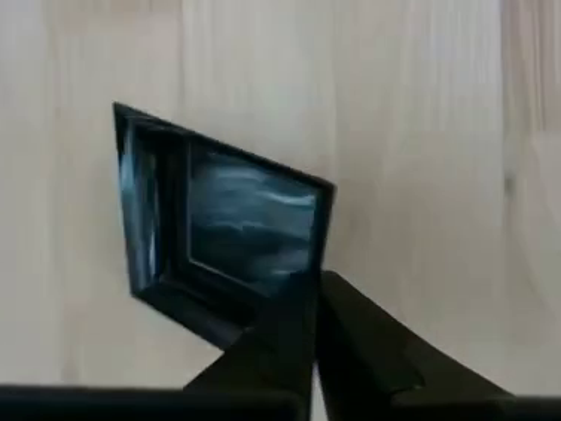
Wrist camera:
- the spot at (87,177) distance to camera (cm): 15.2
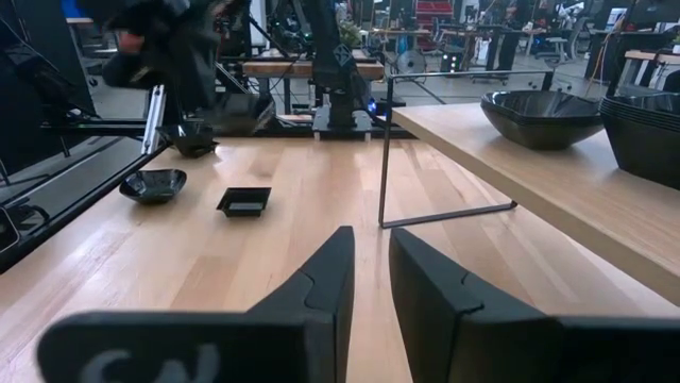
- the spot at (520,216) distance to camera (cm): 49.9
